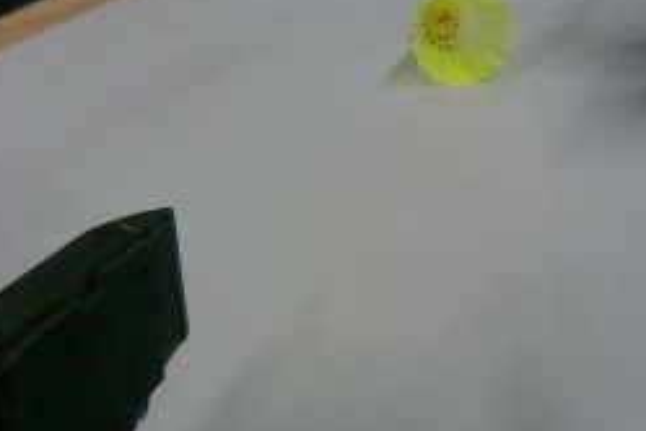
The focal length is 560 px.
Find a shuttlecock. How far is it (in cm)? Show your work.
Pixel: (460, 32)
Opposite edges: (413, 32), (512, 32)
Size in pixels = 512 − 413 = 99 px
Physical size ≈ 6.3 cm
Depth = focal length × physical size ÷ size in pixels = 560 × 6.3 ÷ 99 = 35.6 cm
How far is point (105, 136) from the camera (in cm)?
32.1
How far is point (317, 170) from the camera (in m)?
0.302
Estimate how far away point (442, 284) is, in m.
0.248
